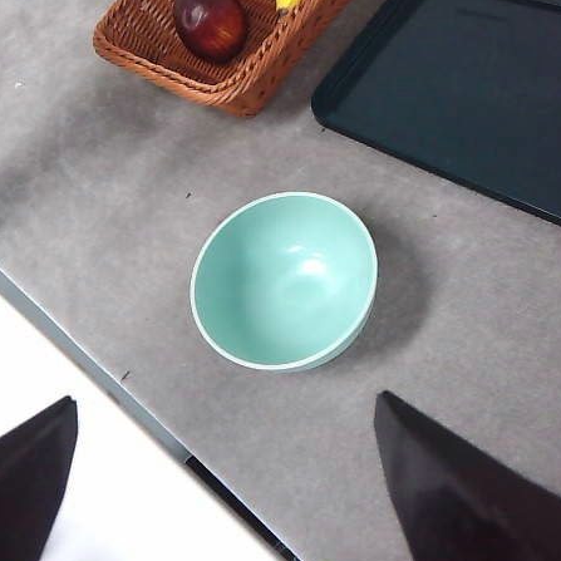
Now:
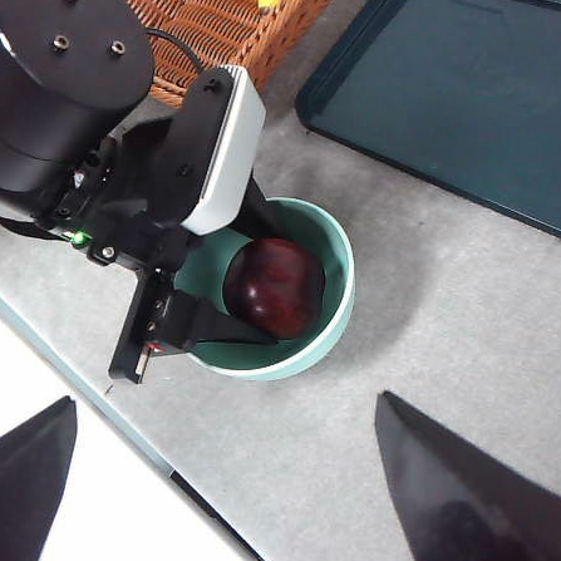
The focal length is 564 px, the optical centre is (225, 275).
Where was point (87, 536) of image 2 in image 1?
[103, 518]
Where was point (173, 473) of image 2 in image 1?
[190, 458]
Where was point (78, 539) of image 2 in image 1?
[94, 520]
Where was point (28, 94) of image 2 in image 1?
moved
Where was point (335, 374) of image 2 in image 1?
[350, 360]
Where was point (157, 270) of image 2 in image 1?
moved
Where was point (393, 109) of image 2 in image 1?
[407, 107]
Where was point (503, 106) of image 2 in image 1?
[514, 104]
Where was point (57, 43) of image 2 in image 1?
moved
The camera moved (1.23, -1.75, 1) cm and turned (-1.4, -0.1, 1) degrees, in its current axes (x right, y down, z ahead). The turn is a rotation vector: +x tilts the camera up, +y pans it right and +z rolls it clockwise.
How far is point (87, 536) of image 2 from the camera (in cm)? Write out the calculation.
In image 1: (103, 518)
Lens distortion: small
With the camera's turn undone = (103, 518) rotated by (1.4, 0.1, -1) degrees = (109, 504)
Parallax in y = 504 - 536 = -32 px
Pixels from centre = 504 - 275 = 229 px
Depth = (focal length * move down - pixels from centre * move ahead) / parallax = (564 * (-1.75) - 229 * 1) / (-32) = (-987 - 229) / (-32) = -1216 / (-32) = 38.0 cm
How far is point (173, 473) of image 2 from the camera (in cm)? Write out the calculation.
In image 1: (190, 458)
Lens distortion: small
With the camera's turn undone = (190, 458) rotated by (1.4, 0.1, -1) degrees = (194, 443)
Parallax in y = 443 - 473 = -30 px
Pixels from centre = 443 - 275 = 168 px
Depth = (focal length * move down - pixels from centre * move ahead) / parallax = (564 * (-1.75) - 168 * 1) / (-30) = (-987 - 168) / (-30) = -1155 / (-30) = 38.5 cm
